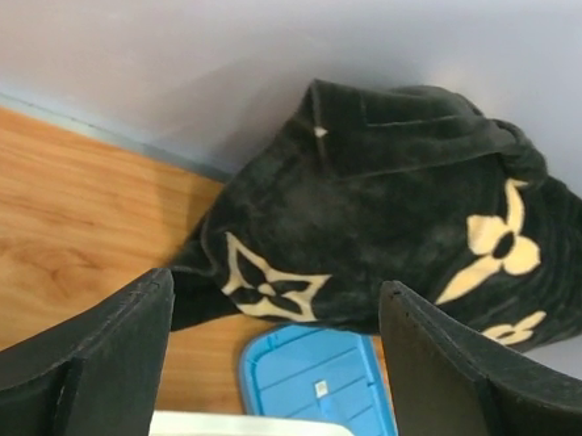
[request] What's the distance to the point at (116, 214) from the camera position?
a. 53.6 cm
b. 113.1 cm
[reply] a. 53.6 cm
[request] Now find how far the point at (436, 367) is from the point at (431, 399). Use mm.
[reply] 8 mm
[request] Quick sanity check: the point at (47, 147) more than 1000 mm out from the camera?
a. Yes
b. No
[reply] b. No
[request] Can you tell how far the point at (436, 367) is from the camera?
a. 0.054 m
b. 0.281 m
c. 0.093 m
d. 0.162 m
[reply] c. 0.093 m
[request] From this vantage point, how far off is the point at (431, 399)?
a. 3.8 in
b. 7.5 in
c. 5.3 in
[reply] a. 3.8 in
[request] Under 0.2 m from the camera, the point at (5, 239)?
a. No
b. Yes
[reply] a. No
